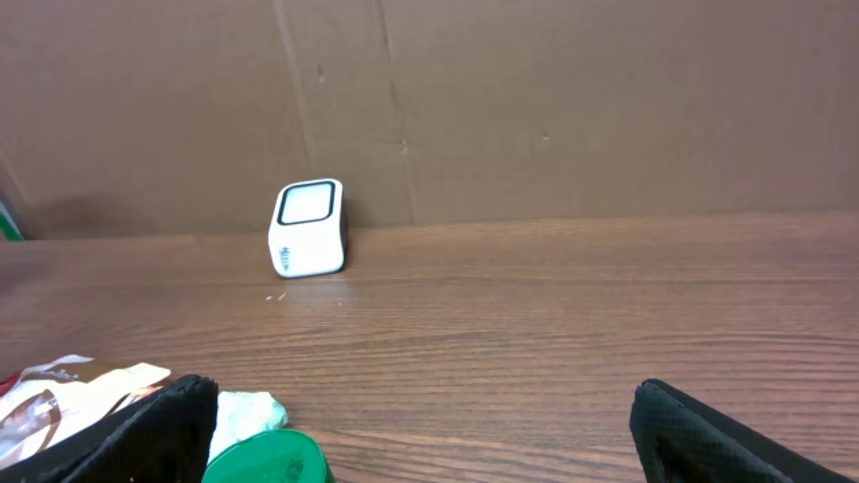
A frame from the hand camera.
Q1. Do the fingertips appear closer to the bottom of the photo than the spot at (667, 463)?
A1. no

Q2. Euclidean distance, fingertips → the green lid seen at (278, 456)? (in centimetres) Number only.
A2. 15.2

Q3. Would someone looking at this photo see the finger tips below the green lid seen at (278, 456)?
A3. no

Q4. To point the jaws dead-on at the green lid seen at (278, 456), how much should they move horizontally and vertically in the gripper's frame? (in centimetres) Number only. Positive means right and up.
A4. [-7.2, -11.1]

